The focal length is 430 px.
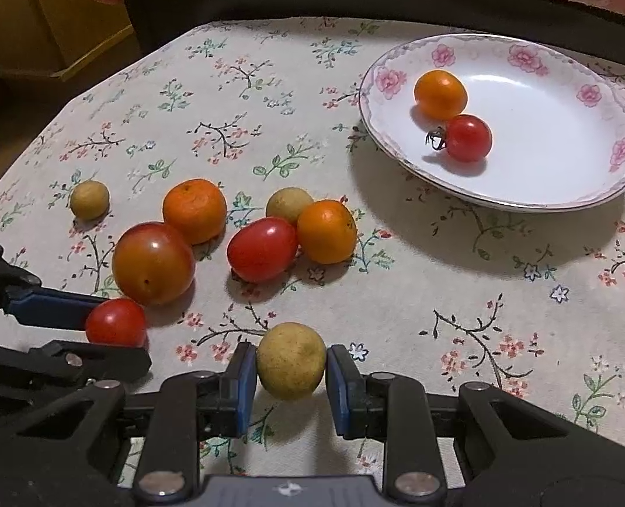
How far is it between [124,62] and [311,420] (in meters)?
0.95

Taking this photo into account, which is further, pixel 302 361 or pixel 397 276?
pixel 397 276

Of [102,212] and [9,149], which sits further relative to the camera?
[9,149]

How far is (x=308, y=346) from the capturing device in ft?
0.46

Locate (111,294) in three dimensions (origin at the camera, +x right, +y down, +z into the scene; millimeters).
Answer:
(-111, 23, 223)

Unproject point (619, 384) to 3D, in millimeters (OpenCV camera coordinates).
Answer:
(140, 59, 155)

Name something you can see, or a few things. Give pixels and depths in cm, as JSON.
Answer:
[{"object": "tan longan", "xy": [291, 360], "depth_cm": 13.6}]

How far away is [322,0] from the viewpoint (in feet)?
1.25

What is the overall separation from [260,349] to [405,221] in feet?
0.40

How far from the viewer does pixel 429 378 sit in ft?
0.58

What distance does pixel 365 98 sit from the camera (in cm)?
24.8

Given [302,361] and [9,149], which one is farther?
[9,149]

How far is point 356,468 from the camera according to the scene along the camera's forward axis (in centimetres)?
15.7

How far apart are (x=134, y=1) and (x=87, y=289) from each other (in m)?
0.42

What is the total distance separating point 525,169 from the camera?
23.2cm

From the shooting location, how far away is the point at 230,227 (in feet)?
0.79

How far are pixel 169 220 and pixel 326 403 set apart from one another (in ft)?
0.40

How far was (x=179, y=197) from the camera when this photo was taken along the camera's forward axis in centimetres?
22.1
